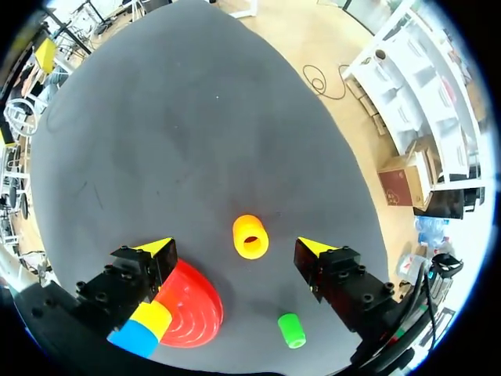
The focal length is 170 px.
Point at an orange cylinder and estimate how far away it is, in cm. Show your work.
Pixel: (251, 242)
Endpoints: (233, 239), (267, 234)
Size in the image = √((267 - 233)² + (239 - 234)²) = 34 px
Actual size ≈ 2.9 cm
Distance = focal length · actual size / size in the image = 170 · 2.9 / 34 = 14.5 cm
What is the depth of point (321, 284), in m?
0.066
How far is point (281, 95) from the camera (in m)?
0.183
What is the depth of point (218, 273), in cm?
17.2
